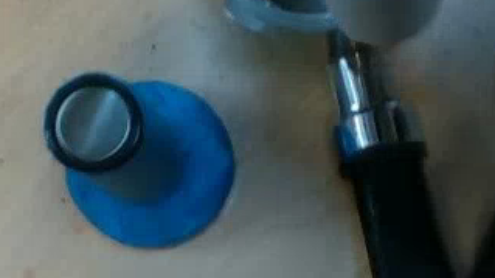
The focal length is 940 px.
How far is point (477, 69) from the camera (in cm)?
28.4
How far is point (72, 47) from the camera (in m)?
0.295
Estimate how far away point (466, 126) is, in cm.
28.3
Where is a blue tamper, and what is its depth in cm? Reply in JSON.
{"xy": [146, 152], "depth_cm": 22.9}
